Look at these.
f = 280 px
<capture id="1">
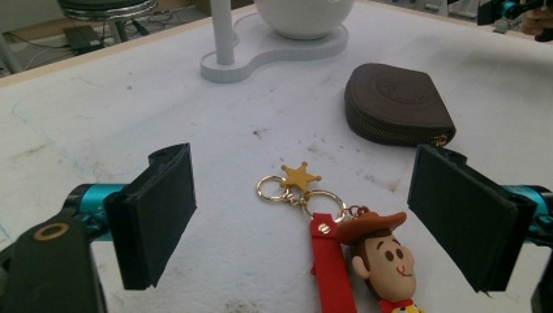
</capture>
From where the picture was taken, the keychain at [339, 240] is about 16 centimeters away.
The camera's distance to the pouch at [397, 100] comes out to 25 centimeters.
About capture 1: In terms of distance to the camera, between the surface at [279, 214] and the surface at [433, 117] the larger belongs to the surface at [433, 117].
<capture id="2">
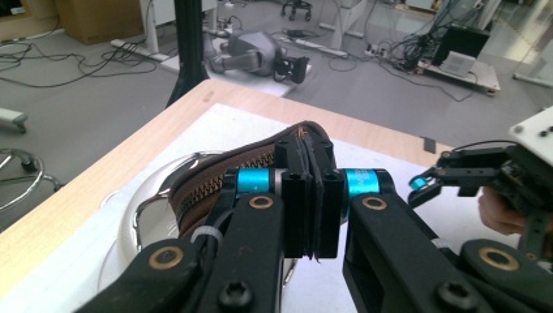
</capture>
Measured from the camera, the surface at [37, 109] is 139 centimeters away.
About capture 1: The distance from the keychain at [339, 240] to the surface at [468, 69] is 34 centimeters.
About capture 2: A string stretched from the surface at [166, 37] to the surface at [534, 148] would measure 246 centimeters.
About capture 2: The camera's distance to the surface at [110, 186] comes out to 35 centimeters.
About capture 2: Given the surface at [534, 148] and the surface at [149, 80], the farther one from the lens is the surface at [149, 80].
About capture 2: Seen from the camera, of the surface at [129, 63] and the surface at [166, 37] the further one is the surface at [166, 37].
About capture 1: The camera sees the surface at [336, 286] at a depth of 14 centimeters.
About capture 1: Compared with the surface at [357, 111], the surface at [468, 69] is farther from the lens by 13 centimeters.
